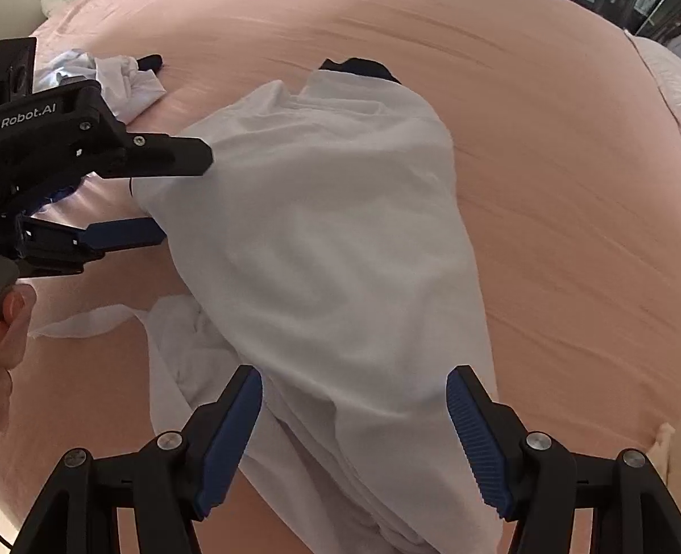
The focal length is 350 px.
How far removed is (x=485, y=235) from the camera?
0.238m

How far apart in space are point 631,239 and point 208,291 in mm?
343

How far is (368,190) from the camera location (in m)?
0.176

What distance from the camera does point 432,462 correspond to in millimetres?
123

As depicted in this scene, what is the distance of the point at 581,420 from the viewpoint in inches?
7.28

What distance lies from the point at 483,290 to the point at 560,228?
0.320 feet

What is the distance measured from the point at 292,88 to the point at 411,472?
31.7 centimetres

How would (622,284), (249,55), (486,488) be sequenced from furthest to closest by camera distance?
(249,55) → (622,284) → (486,488)

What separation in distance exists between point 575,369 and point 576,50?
0.557m

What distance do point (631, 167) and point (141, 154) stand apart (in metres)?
0.453

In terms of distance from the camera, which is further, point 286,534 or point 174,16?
point 174,16

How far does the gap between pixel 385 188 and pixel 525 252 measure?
0.126 meters

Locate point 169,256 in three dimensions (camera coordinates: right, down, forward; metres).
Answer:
(-0.121, -0.014, 0.232)

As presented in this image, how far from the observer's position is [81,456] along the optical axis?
66 millimetres

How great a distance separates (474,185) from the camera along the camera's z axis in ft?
0.843

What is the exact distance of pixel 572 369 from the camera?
0.198m

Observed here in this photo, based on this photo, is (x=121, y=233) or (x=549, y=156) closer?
(x=121, y=233)

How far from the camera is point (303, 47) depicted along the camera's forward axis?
13.29 inches

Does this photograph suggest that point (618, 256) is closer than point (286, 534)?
No

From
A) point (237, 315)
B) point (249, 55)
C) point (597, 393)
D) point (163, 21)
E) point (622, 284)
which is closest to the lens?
point (237, 315)

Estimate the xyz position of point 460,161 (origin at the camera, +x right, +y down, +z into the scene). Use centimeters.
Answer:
(9.6, -9.4, 26.7)

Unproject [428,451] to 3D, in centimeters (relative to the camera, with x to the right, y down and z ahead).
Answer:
(3.4, 6.8, 12.5)

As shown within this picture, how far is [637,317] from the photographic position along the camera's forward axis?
213mm
